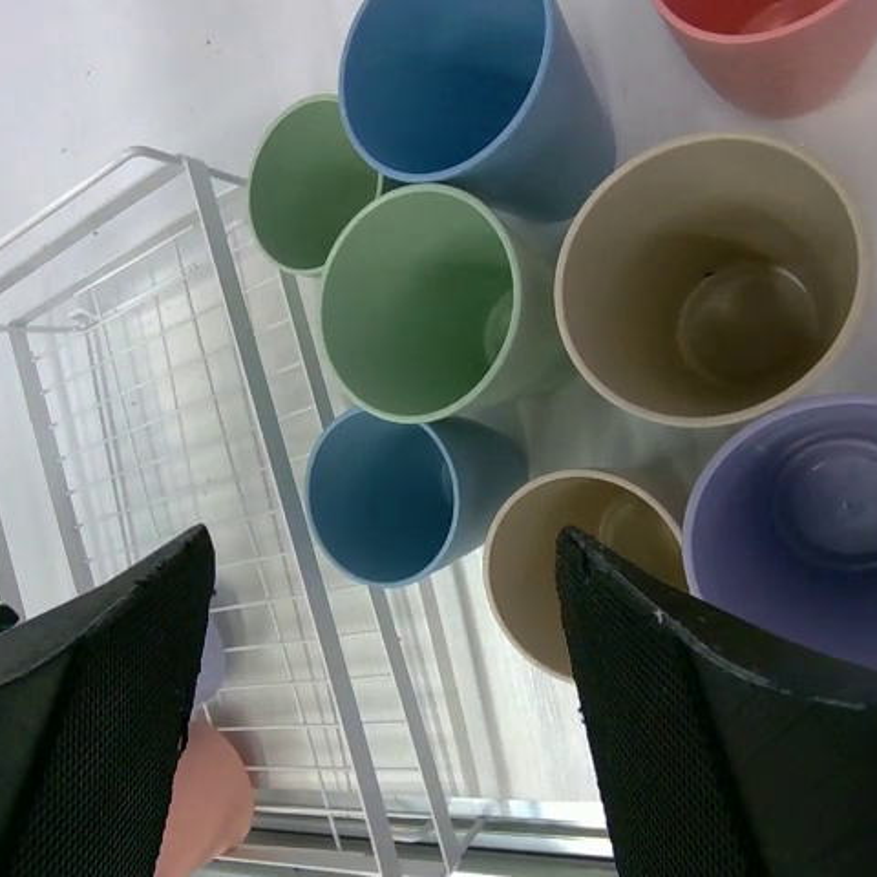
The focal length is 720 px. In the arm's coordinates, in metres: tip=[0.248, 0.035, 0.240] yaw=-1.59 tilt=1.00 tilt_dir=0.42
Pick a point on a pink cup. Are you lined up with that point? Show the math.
Pink cup: at (779, 55)
Where the gripper would land if lowered straight down: (648, 481)
Offset right in the image ≈ 0.063 m
Offset up in the image ≈ 0.146 m
Image right, in the arm's axes = (cos(yaw), sin(yaw)) = (cos(-1.59), sin(-1.59)) = (-0.019, -1.000)
Image up, in the arm's axes = (-sin(yaw), cos(yaw)) = (1.000, -0.019)
Move = offset right × image right + offset up × image up = 0.063 × (-0.019, -1.000) + 0.146 × (1.000, -0.019) = (0.145, -0.066) m
Goal = tip + move = (0.248, 0.035) + (0.145, -0.066) = (0.393, -0.031) m
Length of the move = √(0.145² + (-0.066)²) = 0.159 m
Lined up (within 0.02 m)? 0.159 ≥ 0.02, so no
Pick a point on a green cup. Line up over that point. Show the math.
Green cup: at (437, 296)
Where the gripper would land if lowered straight down: (648, 481)
Offset right in the image ≈ -0.080 m
Offset up in the image ≈ 0.087 m
Image right, in the arm's axes = (cos(yaw), sin(yaw)) = (cos(-1.59), sin(-1.59)) = (-0.019, -1.000)
Image up, in the arm's axes = (-sin(yaw), cos(yaw)) = (1.000, -0.019)
Move = offset right × image right + offset up × image up = -0.080 × (-0.019, -1.000) + 0.087 × (1.000, -0.019) = (0.089, 0.078) m
Goal = tip + move = (0.248, 0.035) + (0.089, 0.078) = (0.337, 0.113) m
Length of the move = √(0.089² + 0.078²) = 0.118 m
Lined up before the move (within 0.02 m)? 0.118 ≥ 0.02, so no
